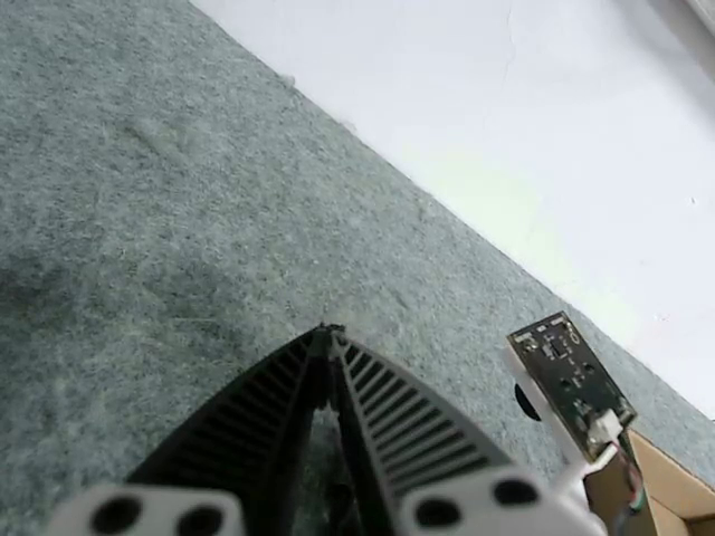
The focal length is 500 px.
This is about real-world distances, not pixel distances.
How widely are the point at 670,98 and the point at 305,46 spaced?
0.31m

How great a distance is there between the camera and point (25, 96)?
0.779 ft

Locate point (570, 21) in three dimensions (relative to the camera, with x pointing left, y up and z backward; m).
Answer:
(-0.165, 0.192, -0.391)

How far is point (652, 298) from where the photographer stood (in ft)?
1.81

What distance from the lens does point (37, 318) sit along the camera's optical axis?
0.18 m

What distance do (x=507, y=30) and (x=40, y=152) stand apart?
13.43 inches

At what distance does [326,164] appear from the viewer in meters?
0.37

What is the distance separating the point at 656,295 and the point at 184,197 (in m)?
0.51

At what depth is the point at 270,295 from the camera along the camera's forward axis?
0.26 m

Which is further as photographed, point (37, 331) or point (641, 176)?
point (641, 176)

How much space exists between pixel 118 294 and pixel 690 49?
1.461 ft

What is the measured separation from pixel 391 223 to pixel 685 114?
273 millimetres

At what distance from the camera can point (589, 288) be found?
55.3 cm

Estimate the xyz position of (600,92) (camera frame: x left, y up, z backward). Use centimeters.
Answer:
(-20.3, 14.8, -42.1)

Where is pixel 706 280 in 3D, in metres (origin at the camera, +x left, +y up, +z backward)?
(-0.367, -0.011, -0.530)

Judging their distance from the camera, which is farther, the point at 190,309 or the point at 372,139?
the point at 372,139

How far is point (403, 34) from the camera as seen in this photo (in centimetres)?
41.0

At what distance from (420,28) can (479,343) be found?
0.25 metres

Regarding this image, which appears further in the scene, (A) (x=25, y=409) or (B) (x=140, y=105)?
(B) (x=140, y=105)

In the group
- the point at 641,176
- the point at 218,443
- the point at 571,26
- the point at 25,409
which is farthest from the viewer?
the point at 641,176

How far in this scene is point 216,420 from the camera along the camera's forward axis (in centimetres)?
9.6

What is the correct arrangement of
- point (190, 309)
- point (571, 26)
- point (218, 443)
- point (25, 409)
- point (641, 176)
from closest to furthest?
point (218, 443) < point (25, 409) < point (190, 309) < point (571, 26) < point (641, 176)

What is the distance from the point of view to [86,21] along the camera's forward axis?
11.66 inches
